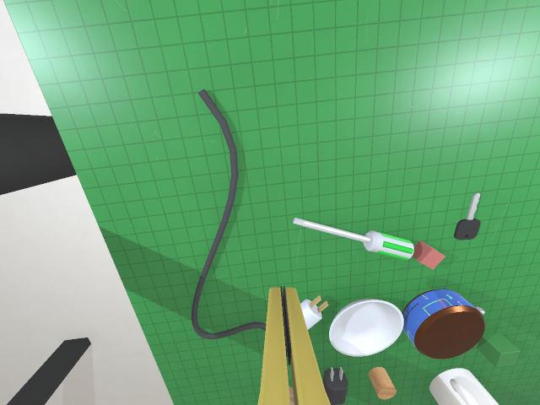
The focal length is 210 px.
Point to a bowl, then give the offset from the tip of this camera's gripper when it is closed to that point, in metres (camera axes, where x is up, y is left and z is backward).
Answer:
(365, 327), offset (-0.114, -0.120, -0.160)

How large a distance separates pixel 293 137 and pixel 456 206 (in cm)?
19.8

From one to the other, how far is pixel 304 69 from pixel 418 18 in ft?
0.329

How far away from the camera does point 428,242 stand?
0.813 feet

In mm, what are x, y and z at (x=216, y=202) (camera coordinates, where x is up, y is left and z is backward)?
(0, 55, -217)

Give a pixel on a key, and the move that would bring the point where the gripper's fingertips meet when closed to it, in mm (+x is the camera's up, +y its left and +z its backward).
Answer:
(469, 224), offset (28, -217, -116)

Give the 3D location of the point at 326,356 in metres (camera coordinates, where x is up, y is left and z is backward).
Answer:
(-0.219, -0.081, -0.303)

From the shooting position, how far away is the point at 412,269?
260mm

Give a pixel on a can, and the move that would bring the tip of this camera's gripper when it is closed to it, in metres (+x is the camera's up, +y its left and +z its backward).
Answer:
(442, 324), offset (-0.088, -0.191, -0.122)

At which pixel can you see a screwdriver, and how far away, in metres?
(369, 240), 0.224 metres

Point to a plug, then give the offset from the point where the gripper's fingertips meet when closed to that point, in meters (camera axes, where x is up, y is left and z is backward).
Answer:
(312, 310), offset (-0.075, -0.043, -0.126)

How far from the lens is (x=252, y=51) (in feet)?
0.575

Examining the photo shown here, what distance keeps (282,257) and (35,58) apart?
0.278 metres

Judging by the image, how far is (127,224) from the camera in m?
0.219

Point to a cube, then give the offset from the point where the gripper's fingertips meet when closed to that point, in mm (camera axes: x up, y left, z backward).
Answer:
(427, 255), offset (-5, -163, -108)

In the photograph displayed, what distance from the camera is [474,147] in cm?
21.3

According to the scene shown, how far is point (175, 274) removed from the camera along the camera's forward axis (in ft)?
0.796

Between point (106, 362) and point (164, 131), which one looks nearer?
point (164, 131)

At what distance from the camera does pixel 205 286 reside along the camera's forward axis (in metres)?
0.251

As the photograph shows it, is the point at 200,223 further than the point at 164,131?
Yes

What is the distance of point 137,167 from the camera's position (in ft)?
0.659

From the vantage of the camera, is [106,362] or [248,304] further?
[106,362]

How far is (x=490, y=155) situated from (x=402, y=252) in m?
0.133
